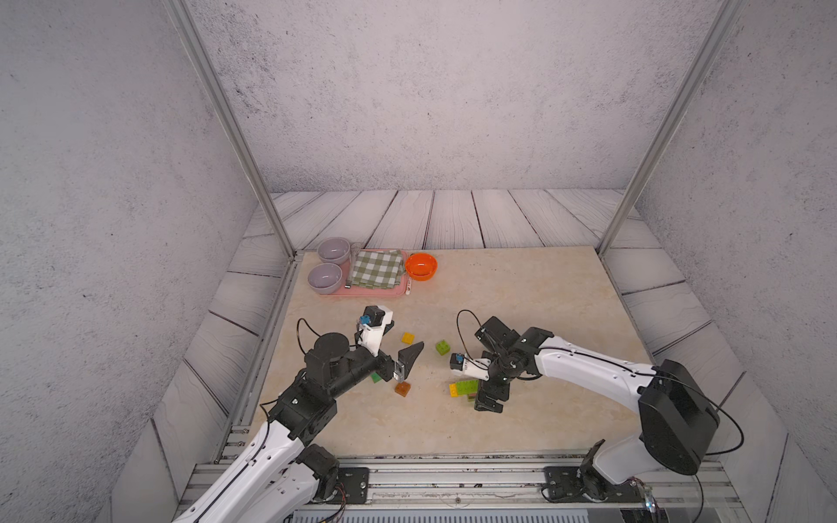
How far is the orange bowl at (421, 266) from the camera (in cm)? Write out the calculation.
Edge pixels: (405, 266), (437, 266)
Real span ≈ 11.4 cm
Span in pixels = 437 - 405 = 32 px
Focal length ≈ 330 px
Distance from the camera = focal length × real span / span in pixels = 330 × 11.4 / 32 = 117.6 cm
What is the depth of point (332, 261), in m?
1.15
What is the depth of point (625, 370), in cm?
49.0
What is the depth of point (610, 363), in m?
0.51
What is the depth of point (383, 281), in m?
1.13
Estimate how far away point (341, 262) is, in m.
1.15
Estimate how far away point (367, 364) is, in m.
0.62
